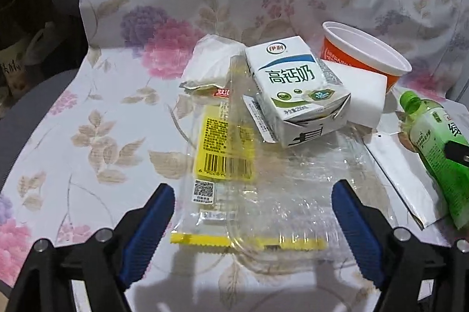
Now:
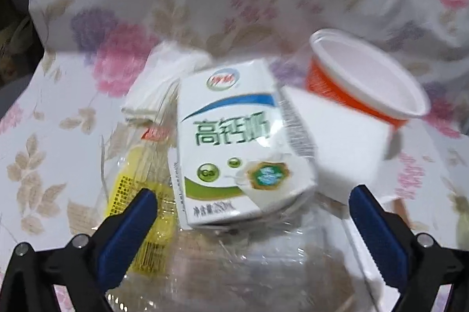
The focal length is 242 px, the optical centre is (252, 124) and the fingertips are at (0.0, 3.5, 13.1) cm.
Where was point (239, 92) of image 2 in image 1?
[289, 54]
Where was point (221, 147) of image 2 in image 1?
[287, 84]
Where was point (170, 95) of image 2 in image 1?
[234, 63]
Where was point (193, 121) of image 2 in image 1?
[265, 71]
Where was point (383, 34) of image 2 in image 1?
[372, 22]
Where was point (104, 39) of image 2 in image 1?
[152, 35]
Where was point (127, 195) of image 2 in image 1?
[215, 130]
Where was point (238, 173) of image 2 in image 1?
[302, 95]
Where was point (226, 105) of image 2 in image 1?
[282, 62]
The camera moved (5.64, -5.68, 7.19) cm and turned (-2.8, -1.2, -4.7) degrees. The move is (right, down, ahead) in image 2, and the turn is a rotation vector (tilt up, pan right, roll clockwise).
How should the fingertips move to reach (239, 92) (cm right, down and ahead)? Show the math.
Match in image 1: (289, 54)
Lens distortion: small
Corrected for the turn = (289, 54) rotated by (2.8, 1.2, 4.7) degrees = (301, 44)
Shift in x = 301 - 239 = 62 px
Pixels from centre = 301 - 252 = 49 px
Depth = (focal length * move right - pixels from centre * move ahead) / shift = (242 * 5.64 - 49 * 7.19) / 62 = (1364.88 - 352.31) / 62 = 1012.57 / 62 = 16.3 cm
Right of the camera = (x - centre x) * depth / focal length = (239 - 252) * 16.3 / 242 = -0.9 cm
Down from the camera = (y - centre y) * depth / focal length = (92 - 124) * 16.3 / 242 = -2.2 cm
Offset = (right, down, depth) - fingertips = (-0.9, -2.2, 16.3) - (0.0, 3.5, 13.1) = (-0.9, -5.7, 3.2) cm
If I closed now, would that point be between the fingertips? no
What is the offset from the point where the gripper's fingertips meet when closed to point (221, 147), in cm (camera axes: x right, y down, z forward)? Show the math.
Match in image 1: (287, 84)
Lens distortion: small
Corrected for the turn = (287, 84) rotated by (2.8, 1.2, 4.7) degrees = (296, 75)
Shift in x = 296 - 221 = 75 px
Pixels from centre = 296 - 252 = 44 px
Depth = (focal length * move right - pixels from centre * move ahead) / shift = (242 * 5.64 - 44 * 7.19) / 75 = (1364.88 - 316.36) / 75 = 1048.52 / 75 = 14.0 cm
Right of the camera = (x - centre x) * depth / focal length = (221 - 252) * 14.0 / 242 = -1.8 cm
Down from the camera = (y - centre y) * depth / focal length = (147 - 124) * 14.0 / 242 = 1.3 cm
Offset = (right, down, depth) - fingertips = (-1.8, 1.3, 14.0) - (0.0, 3.5, 13.1) = (-1.8, -2.2, 0.9) cm
If I closed now, would that point be between the fingertips? no
